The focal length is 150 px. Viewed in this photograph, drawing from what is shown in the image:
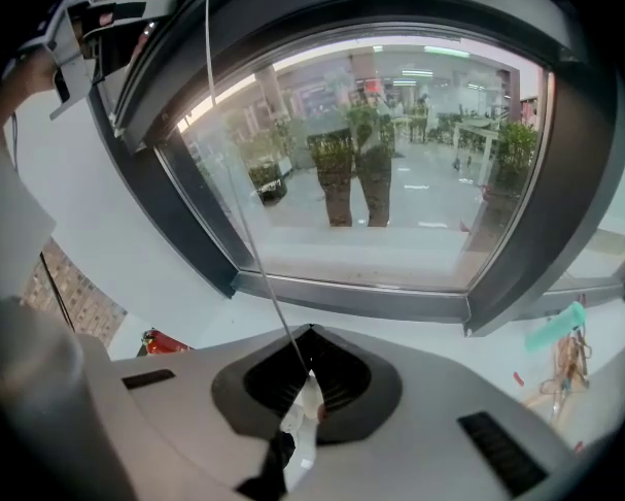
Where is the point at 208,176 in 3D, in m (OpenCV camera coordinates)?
(-0.349, -0.245, 0.436)

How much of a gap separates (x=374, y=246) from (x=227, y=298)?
2.062 ft

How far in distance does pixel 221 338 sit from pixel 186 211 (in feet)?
1.561

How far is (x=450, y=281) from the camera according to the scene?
40.0 centimetres

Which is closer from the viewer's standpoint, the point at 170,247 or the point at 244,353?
the point at 244,353

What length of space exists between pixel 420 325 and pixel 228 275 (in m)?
0.687

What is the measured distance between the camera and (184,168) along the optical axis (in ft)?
1.201

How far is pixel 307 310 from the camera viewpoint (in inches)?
19.50

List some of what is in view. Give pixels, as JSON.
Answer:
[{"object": "fixed glass pane", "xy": [395, 168]}, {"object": "cord", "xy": [242, 200]}]

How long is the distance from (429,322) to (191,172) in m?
0.854

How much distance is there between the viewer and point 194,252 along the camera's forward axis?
44.7 cm

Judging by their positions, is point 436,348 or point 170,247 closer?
point 436,348

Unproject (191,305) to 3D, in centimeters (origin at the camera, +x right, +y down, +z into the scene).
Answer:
(-45.5, 20.8, 48.1)

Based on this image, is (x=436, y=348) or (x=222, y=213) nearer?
(x=436, y=348)

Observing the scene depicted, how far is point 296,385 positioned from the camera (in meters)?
0.084

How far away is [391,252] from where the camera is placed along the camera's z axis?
0.520m

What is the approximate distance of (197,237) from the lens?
0.450 m

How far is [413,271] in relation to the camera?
0.458 metres
